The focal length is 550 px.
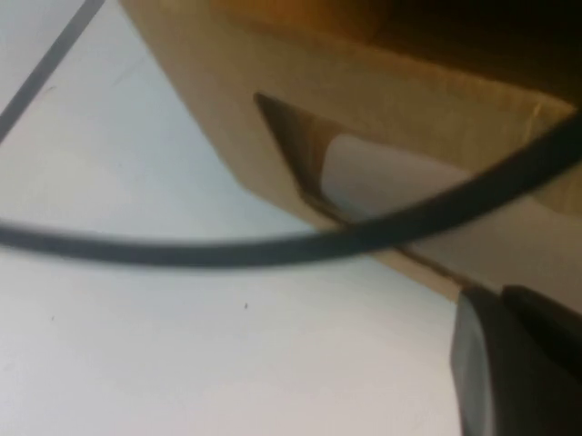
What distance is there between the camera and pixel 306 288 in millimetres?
419

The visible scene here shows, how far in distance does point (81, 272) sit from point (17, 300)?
0.063m

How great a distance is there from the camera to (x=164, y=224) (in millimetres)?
488

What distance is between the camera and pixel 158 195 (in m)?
0.507

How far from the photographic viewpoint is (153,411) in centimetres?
40.6

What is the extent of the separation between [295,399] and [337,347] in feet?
0.152

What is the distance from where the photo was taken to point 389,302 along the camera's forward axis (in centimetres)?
39.6

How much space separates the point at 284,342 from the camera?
0.403 meters

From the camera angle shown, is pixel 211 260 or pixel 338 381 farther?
pixel 211 260

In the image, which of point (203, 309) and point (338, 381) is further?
point (203, 309)

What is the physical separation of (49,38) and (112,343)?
16.95 inches

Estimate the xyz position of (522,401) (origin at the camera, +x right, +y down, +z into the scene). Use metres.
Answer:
(0.031, 0.023, 0.071)

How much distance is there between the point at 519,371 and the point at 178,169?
462mm

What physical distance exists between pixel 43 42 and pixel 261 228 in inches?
16.63

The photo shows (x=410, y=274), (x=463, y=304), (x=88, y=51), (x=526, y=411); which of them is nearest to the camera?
(x=526, y=411)

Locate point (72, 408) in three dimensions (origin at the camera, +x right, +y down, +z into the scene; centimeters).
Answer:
(-16.2, 14.2, 42.5)

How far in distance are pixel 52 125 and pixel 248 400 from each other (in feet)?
1.254

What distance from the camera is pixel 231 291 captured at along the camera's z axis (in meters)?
0.437

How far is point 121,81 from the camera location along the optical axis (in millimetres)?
602

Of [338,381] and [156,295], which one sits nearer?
[338,381]

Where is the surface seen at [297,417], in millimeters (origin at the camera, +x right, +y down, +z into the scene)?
(10, 132, 375)

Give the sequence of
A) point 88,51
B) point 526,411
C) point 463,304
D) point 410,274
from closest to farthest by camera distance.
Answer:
point 526,411, point 463,304, point 410,274, point 88,51

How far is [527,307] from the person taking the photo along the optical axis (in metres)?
0.102
